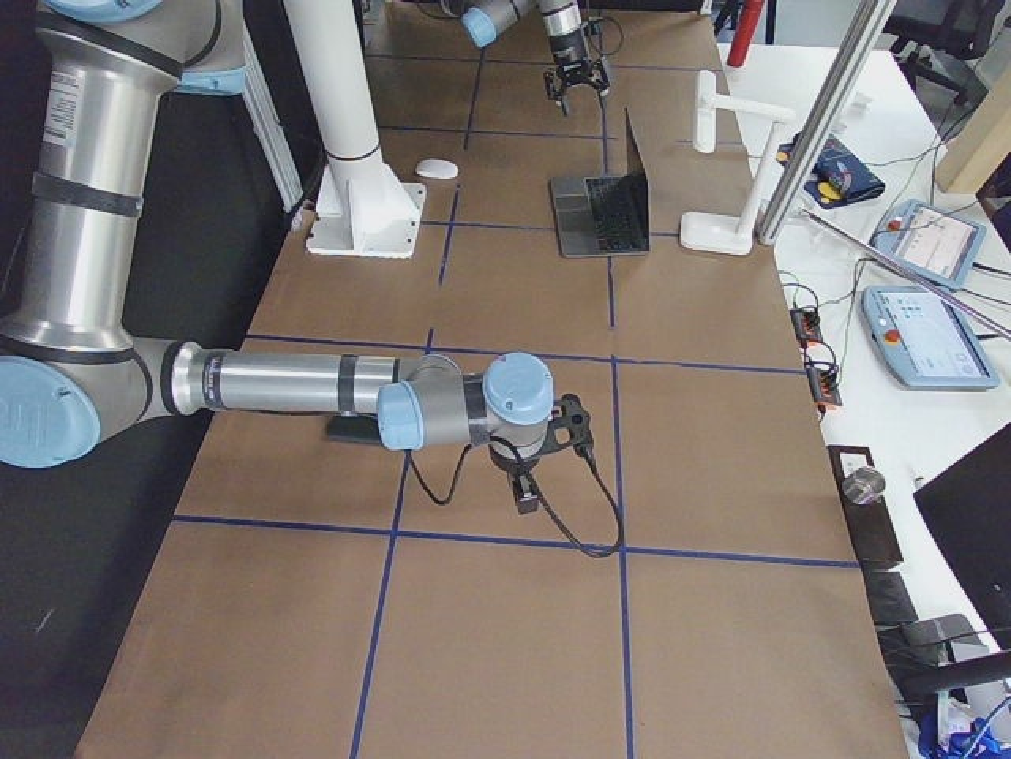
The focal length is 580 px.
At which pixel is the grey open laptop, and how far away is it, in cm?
(610, 214), 149.9 cm
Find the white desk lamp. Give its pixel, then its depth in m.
(705, 233), 1.438 m
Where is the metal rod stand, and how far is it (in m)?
(994, 321), 1.387 m
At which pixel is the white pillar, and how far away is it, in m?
(326, 33), 1.057 m
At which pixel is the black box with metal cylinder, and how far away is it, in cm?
(861, 484), 108.5 cm
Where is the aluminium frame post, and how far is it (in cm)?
(866, 27), 102.1 cm
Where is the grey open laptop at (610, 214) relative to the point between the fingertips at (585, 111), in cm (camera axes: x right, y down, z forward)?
8.7, 19.1, 16.3
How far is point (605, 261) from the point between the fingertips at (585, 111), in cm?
34.3
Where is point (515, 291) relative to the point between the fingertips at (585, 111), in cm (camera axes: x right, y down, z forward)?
-15.9, 41.0, 1.5
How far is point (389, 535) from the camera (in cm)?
102.4
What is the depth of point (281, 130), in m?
1.29
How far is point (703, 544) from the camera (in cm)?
101.4
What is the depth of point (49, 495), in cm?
86.2
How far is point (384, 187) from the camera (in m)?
1.38
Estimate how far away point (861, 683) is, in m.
0.89
